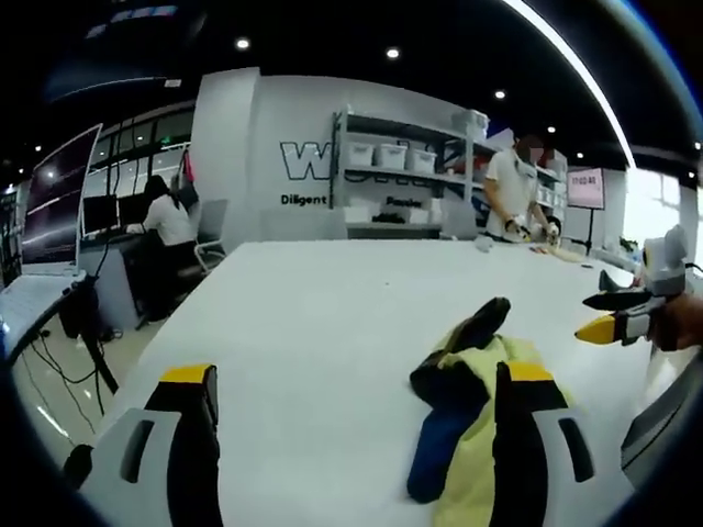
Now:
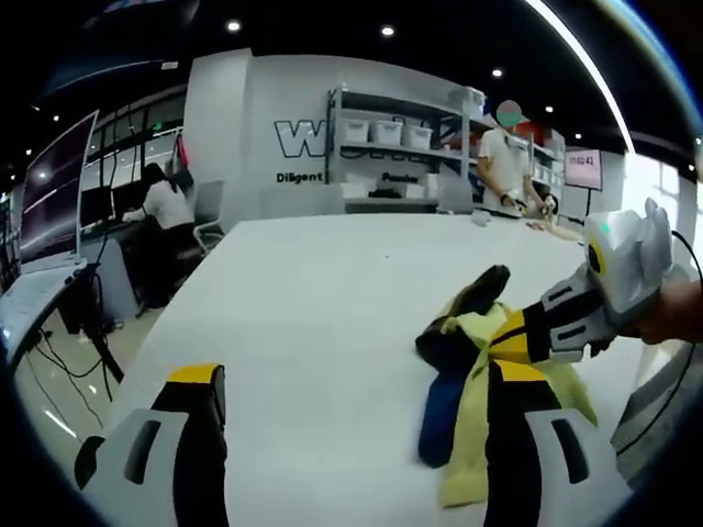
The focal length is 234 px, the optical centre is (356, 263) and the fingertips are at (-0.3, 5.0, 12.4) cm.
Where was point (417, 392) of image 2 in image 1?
[410, 427]
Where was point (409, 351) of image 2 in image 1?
[403, 386]
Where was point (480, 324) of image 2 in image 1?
[480, 359]
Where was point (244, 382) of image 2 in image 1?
[236, 406]
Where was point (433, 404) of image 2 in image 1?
[426, 440]
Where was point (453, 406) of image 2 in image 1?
[447, 443]
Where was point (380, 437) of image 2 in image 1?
[370, 470]
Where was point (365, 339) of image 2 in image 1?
[359, 371]
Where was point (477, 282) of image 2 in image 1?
[476, 315]
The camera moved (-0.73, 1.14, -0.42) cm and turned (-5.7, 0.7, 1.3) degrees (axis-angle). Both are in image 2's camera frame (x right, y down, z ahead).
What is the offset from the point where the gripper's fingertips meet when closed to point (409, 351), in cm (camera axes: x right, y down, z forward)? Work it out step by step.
Match in image 1: (403, 386)
Lens distortion: too large to triangulate
Depth by eye: about 26.6 cm
Right of the camera: about 6.4 cm
Down from the camera: about 10.8 cm
From the fingertips = (right, down, depth) - fingertips = (6.4, 10.8, 26.6) - (-0.3, 5.0, 12.4) = (6.7, 5.8, 14.2) cm
Between the fingers? no
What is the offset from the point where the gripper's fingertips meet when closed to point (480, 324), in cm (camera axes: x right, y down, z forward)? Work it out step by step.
Match in image 1: (480, 359)
Lens distortion: too large to triangulate
Depth by eye: about 21.8 cm
Right of the camera: about 13.2 cm
Down from the camera: about 6.5 cm
From the fingertips = (right, down, depth) - fingertips = (13.2, 6.5, 21.8) - (-0.3, 5.0, 12.4) = (13.5, 1.5, 9.4) cm
Between the fingers? no
